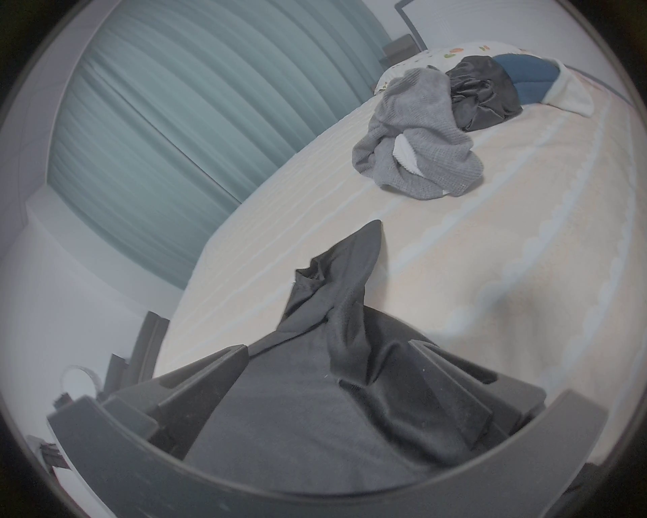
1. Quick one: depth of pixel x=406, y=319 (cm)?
12.9 centimeters
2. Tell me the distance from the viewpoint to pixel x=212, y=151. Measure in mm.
1023 millimeters
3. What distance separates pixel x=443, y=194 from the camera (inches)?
6.4 inches
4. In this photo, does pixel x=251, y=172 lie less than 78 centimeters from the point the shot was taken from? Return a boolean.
false
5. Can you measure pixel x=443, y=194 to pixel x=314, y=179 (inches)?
13.6 inches
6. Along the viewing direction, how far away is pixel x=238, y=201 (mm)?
1328 millimeters
